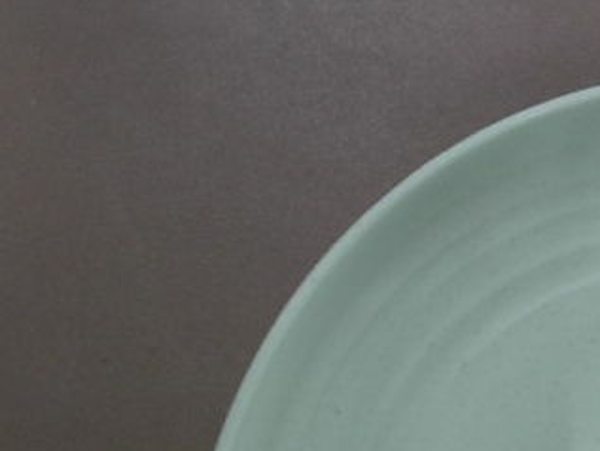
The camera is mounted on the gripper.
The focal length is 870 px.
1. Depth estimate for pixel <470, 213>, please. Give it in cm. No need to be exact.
From the viewpoint of this photo, pixel <470, 213> is 19 cm away.
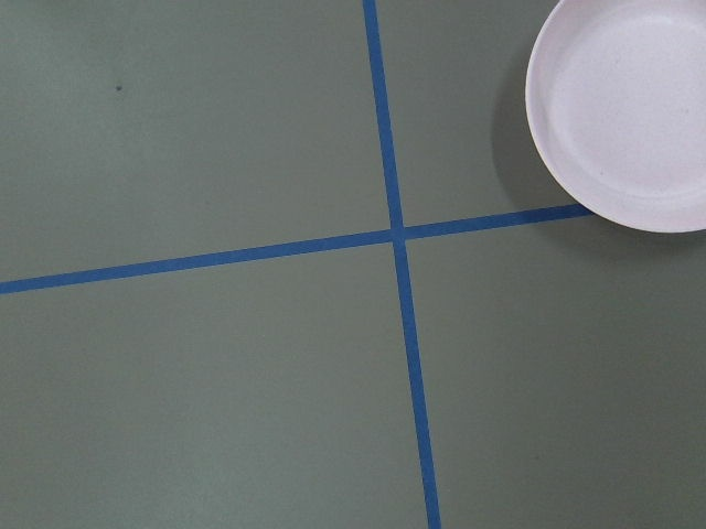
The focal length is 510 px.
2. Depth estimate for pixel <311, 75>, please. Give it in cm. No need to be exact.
From the viewpoint of this photo, pixel <311, 75> is 41 cm away.
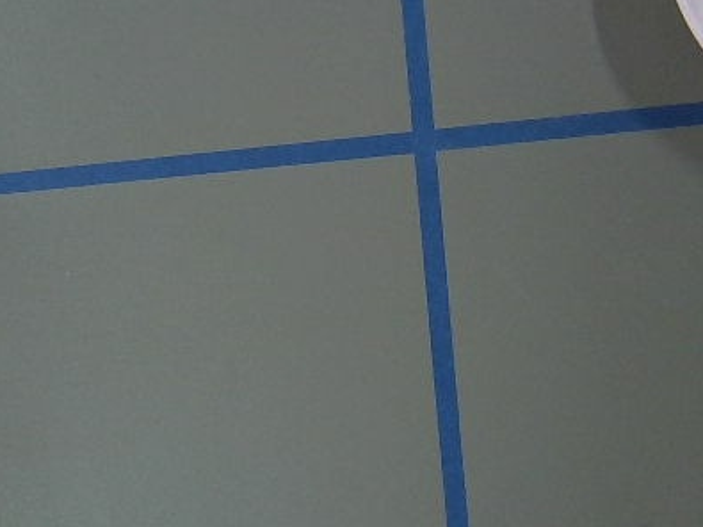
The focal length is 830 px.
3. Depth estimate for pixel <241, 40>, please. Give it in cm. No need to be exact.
From the viewpoint of this photo, pixel <241, 40> is 38 cm away.
